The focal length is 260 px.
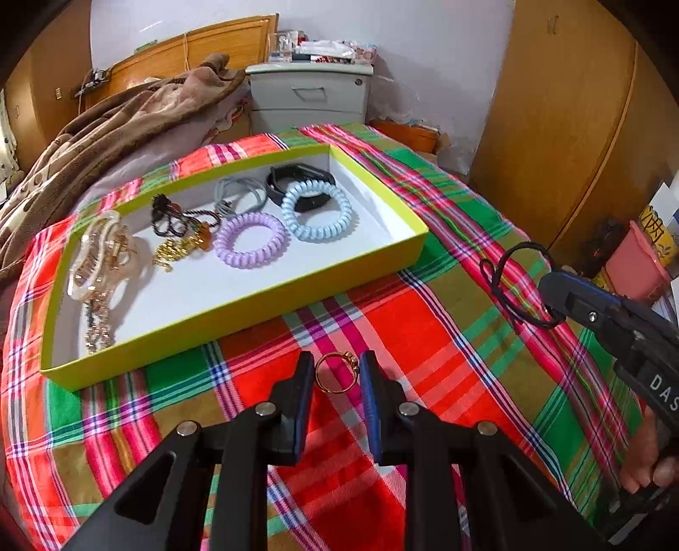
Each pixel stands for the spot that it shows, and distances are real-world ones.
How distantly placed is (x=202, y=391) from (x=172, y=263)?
101 millimetres

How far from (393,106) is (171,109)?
85.3 centimetres

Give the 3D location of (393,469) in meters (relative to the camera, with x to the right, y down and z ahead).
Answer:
(0.028, 0.088, 0.105)

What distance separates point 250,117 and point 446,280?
88.4 cm

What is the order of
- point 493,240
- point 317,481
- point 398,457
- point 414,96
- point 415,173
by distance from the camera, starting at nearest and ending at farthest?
1. point 398,457
2. point 317,481
3. point 493,240
4. point 415,173
5. point 414,96

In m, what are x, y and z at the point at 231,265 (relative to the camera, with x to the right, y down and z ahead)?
(-0.072, -0.018, 0.170)

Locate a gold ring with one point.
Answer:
(335, 372)

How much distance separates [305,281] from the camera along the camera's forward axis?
0.134 metres

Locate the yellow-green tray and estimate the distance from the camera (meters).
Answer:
(238, 312), 0.126 meters

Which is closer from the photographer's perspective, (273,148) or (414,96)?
(273,148)

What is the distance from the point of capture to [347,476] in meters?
0.102

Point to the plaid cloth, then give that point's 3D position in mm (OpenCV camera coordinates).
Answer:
[425,318], at (57, 17, 158)

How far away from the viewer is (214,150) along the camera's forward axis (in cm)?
26.6

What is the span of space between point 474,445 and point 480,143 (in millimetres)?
1451

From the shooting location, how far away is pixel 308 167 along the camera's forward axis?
0.735 feet

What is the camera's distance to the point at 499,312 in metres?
0.166

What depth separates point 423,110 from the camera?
0.983m

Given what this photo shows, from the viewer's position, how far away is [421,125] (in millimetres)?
950

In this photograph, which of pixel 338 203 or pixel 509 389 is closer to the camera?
pixel 509 389

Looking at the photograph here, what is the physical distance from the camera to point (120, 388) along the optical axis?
0.112m
